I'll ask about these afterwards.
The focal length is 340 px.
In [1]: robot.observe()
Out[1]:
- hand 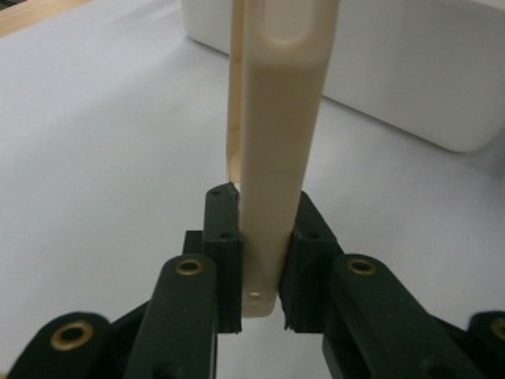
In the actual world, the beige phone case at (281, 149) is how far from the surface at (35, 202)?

Estimated: 190mm.

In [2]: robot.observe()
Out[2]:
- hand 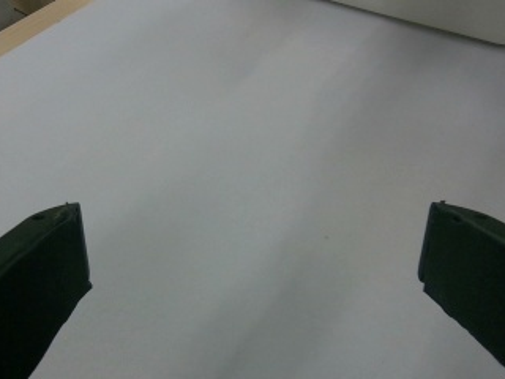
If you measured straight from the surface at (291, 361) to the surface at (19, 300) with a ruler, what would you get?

134mm or so.

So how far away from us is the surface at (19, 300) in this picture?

61mm, roughly.

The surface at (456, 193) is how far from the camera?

Maybe 213mm.

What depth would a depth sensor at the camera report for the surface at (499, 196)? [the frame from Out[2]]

The depth is 211mm.

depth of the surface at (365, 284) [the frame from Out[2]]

It's roughly 183mm from the lens.

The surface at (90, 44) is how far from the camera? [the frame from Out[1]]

309mm, roughly.

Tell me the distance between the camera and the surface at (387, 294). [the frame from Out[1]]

About 65mm.

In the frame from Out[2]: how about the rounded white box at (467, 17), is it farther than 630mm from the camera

No.

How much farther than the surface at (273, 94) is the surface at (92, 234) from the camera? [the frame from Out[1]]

My estimate is 131mm.

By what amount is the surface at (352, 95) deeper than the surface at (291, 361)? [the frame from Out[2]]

The surface at (352, 95) is farther by 102mm.

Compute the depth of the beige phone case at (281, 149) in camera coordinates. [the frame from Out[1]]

About 66mm.

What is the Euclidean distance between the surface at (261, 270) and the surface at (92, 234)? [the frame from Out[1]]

About 137mm.

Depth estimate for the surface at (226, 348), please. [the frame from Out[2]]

I'd estimate 167mm.

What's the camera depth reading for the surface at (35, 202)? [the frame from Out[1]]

It's about 197mm away.

